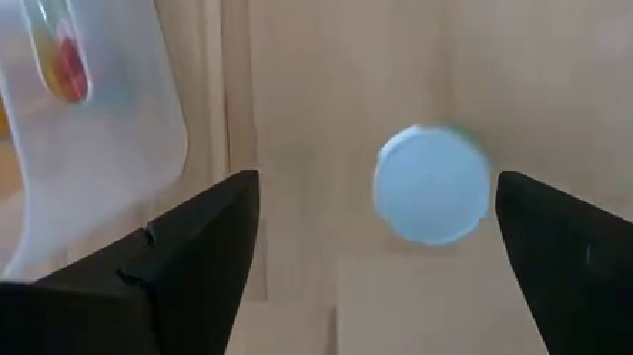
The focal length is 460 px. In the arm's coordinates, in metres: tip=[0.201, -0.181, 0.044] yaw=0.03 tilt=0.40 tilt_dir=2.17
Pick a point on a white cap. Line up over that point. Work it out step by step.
White cap: pixel (432, 174)
Where the gripper would land: (388, 194)
Error right in the image ≈ 0.011 m
Error up in the image ≈ 0.006 m
Image right, in the arm's axes = (cos(yaw), sin(yaw)) = (cos(0.03), sin(0.03)) = (1.000, 0.030)
Image up, in the arm's axes = (-sin(yaw), cos(yaw)) = (-0.030, 1.000)
Move = error right · image right + error up · image up = 0.011 · (1.000, 0.030) + 0.006 · (-0.030, 1.000) = (0.011, 0.006) m
Goal = tip + move = (0.201, -0.181) + (0.011, 0.006) = (0.212, -0.175) m
Distance to move = √(0.011² + 0.006²) = 0.013 m
Lined up already (within 0.02 m)? 0.013 < 0.02, so yes
